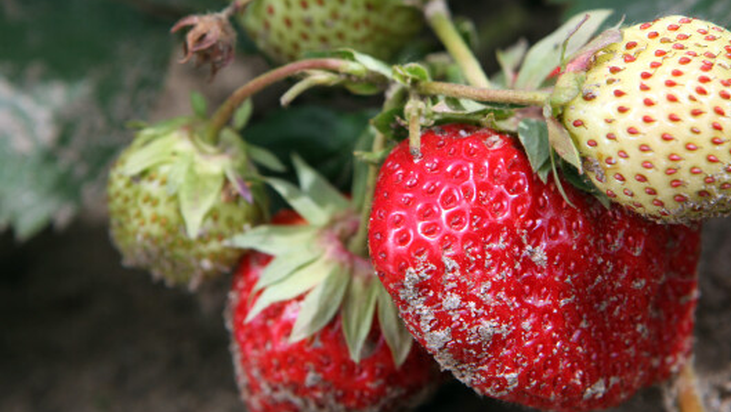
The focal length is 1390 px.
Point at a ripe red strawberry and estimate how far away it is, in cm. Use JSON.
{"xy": [528, 275], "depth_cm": 15.0}
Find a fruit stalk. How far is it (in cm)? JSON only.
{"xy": [268, 82], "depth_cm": 16.2}
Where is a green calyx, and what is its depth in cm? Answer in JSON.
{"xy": [324, 267], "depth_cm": 16.3}
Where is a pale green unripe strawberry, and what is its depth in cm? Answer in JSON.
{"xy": [686, 122], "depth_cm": 14.2}
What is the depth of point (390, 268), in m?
0.15
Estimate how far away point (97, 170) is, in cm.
20.2
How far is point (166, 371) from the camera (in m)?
0.20
